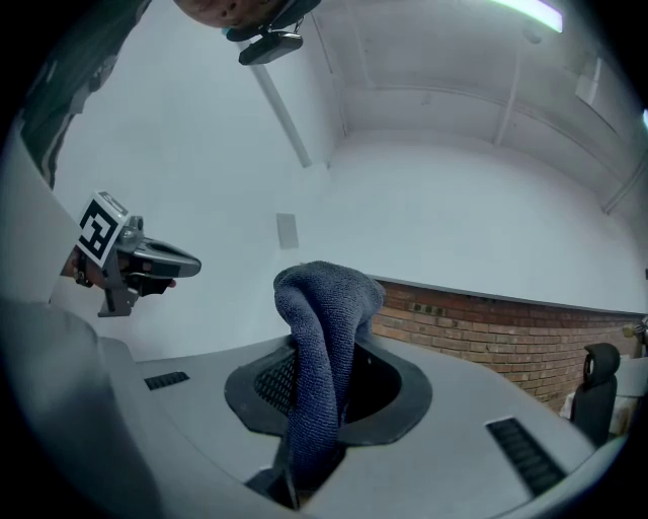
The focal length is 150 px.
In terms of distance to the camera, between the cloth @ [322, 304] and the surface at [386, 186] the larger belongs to the surface at [386, 186].
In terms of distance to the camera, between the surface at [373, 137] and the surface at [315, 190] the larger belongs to the surface at [373, 137].
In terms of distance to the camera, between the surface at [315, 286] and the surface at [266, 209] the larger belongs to the surface at [266, 209].
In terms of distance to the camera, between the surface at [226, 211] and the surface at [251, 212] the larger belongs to the surface at [251, 212].
